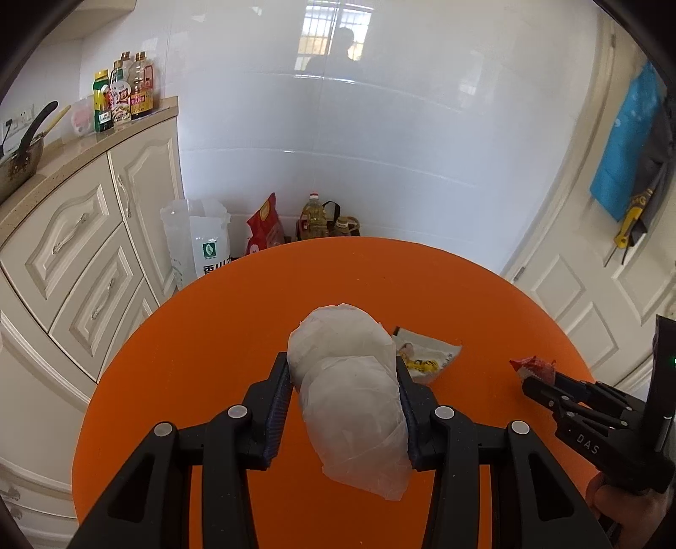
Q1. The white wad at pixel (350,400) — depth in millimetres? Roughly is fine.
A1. Approximately 81 mm

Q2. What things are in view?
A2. Table, grippers, white plastic wad, packets, cabinets, bottles, pan, bags, door

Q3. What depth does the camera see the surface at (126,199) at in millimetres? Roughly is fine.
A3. Approximately 502 mm

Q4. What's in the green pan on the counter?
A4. The pan isn't green; it's metallic with a black handle

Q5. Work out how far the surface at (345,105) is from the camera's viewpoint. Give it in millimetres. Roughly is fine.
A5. Approximately 564 mm

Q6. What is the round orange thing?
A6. A table top

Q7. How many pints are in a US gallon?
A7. There are 8 pints in a US gallon.

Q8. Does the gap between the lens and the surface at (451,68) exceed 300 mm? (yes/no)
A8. Yes

